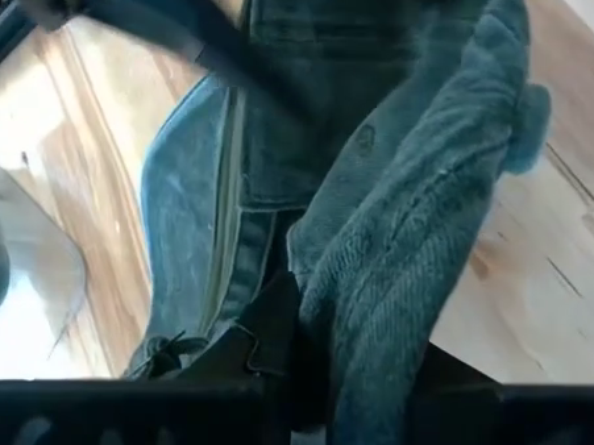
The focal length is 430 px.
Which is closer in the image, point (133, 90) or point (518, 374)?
point (518, 374)

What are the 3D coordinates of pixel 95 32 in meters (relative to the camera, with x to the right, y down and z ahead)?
(-0.142, -0.134, 0.292)

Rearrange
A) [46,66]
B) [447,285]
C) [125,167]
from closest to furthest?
[447,285] < [125,167] < [46,66]

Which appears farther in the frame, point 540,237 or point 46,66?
point 46,66

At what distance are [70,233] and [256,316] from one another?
9.82 inches

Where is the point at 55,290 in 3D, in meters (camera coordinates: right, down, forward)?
(-0.160, 0.045, 0.273)

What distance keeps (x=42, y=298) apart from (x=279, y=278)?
0.815 feet

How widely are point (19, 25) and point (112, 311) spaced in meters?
0.234

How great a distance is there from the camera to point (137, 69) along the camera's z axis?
0.272 metres

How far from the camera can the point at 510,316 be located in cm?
18.0

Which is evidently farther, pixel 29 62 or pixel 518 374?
pixel 29 62

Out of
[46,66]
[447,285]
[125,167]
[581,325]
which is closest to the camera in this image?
[447,285]

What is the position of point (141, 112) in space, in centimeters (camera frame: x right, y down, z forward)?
(-10.0, -7.0, 26.7)

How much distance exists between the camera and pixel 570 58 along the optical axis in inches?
7.13

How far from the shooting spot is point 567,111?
0.589 ft

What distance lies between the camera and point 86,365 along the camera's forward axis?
265 mm

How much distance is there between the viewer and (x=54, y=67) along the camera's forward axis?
0.303m

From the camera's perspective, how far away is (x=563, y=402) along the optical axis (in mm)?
36

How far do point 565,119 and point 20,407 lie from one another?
8.09 inches

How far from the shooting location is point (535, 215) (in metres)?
0.180

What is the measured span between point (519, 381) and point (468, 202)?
13.2 centimetres

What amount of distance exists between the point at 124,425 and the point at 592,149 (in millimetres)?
198

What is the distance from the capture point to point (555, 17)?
0.185 m
